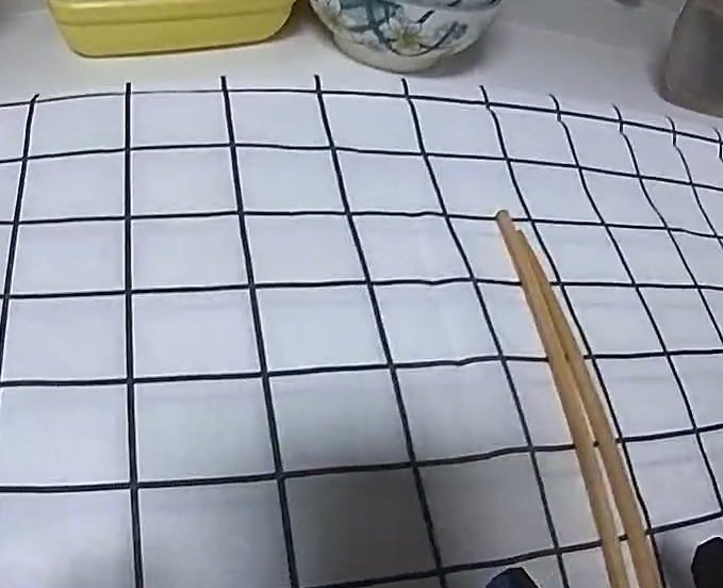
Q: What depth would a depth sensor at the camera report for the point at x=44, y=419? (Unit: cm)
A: 19.5 cm
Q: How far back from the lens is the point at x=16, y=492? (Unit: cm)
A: 17.6 cm
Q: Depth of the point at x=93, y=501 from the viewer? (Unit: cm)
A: 18.3 cm
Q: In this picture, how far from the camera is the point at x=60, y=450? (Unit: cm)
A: 19.0 cm
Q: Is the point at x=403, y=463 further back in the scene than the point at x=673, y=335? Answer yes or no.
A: No
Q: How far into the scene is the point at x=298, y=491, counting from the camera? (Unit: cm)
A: 20.4 cm
